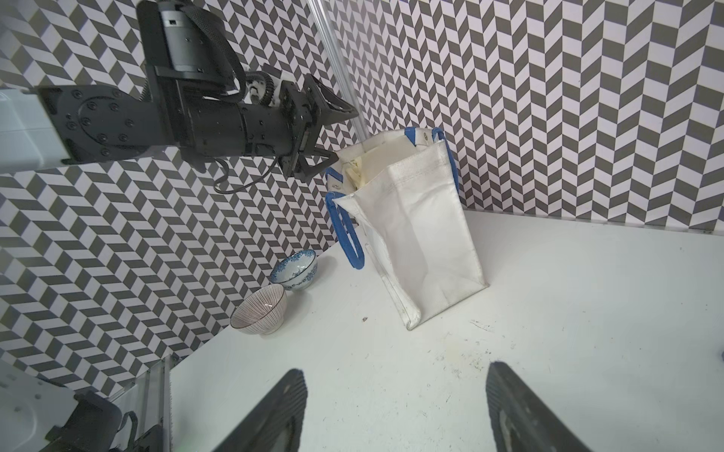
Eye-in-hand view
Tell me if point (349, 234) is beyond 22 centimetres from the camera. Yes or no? yes
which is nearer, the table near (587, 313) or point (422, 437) point (422, 437)
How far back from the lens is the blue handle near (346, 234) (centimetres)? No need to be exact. 38 centimetres
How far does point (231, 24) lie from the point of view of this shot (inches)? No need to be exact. 22 inches
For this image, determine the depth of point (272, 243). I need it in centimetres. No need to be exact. 70 centimetres
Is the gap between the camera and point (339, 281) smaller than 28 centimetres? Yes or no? no
